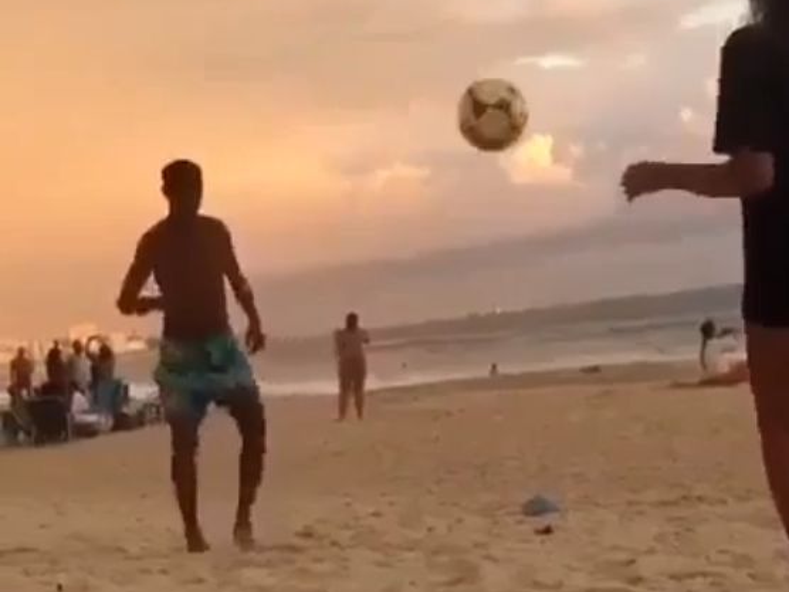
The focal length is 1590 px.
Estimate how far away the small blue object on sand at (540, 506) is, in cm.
820.3
